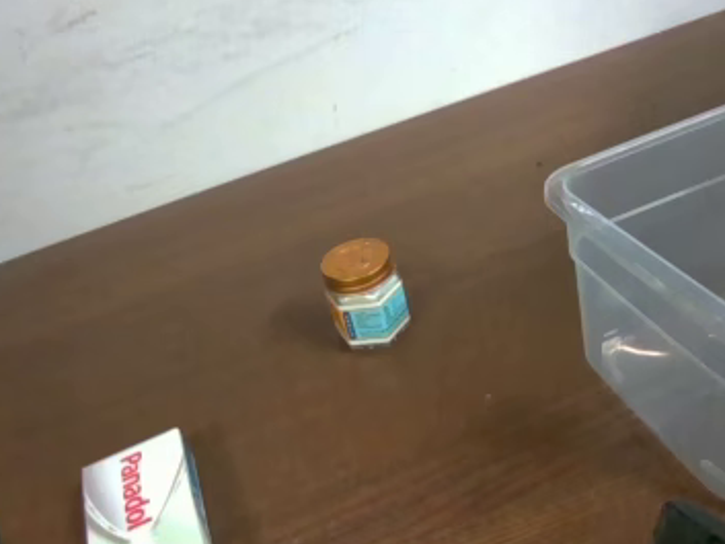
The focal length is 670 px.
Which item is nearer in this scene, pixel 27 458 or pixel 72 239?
pixel 27 458

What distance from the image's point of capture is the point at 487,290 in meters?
0.40

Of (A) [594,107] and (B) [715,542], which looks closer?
(B) [715,542]

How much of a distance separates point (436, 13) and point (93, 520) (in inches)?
19.74

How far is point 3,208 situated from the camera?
578 millimetres

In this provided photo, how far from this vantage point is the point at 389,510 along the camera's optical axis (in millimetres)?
287

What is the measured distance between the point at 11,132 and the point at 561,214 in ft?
1.54

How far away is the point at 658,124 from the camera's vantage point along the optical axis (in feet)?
1.70

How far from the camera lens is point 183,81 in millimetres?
572

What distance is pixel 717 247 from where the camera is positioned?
337mm

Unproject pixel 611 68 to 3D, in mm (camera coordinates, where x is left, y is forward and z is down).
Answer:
(-226, 628, -185)

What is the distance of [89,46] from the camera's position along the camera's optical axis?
539 mm

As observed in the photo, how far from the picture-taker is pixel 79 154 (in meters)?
0.57

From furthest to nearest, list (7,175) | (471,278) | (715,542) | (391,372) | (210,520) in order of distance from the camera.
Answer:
(7,175) > (471,278) > (391,372) > (210,520) > (715,542)

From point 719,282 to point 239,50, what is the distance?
0.41m

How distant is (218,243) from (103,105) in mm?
162

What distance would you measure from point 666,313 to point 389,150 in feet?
1.23

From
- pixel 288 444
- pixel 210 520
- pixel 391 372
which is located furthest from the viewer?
pixel 391 372

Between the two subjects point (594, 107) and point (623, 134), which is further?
point (594, 107)

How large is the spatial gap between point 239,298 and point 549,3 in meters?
0.41

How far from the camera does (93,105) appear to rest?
560 millimetres

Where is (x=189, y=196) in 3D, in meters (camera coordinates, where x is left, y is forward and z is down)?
(0.161, 0.615, -0.070)

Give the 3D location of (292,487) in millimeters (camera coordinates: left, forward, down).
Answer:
(33, 309, 102)
